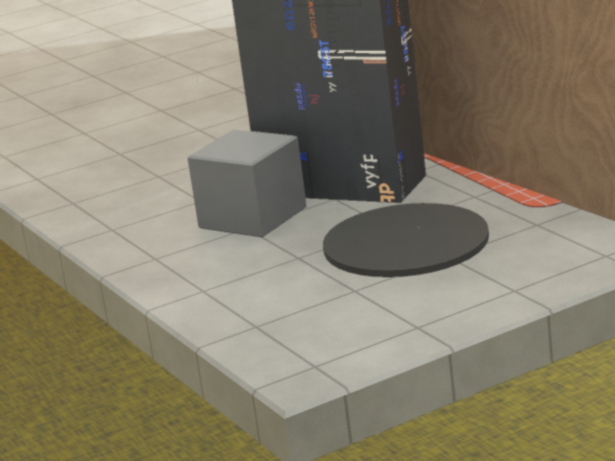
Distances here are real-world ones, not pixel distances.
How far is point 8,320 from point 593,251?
167.4cm

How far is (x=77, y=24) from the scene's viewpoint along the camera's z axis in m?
1.416

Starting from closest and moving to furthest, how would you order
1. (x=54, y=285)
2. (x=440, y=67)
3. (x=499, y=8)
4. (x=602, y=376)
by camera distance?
1. (x=499, y=8)
2. (x=440, y=67)
3. (x=602, y=376)
4. (x=54, y=285)

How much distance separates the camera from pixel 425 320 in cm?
84.0

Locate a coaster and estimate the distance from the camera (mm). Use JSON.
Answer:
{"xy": [405, 240], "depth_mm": 921}

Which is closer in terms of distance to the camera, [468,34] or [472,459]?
[468,34]

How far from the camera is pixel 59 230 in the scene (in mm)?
1006

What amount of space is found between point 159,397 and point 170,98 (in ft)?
3.385

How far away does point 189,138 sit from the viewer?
1.124 m

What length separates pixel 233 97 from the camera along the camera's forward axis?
119.2cm

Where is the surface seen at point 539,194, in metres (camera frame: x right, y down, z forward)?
(0.128, -0.020, 0.964)

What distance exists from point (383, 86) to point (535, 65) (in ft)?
0.272

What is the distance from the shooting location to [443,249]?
904 mm

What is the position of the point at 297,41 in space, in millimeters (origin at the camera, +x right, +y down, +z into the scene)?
(-6, -104, 964)

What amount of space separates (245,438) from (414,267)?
1.207m

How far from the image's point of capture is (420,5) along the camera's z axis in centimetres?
100.0

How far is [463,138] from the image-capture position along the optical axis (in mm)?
1007
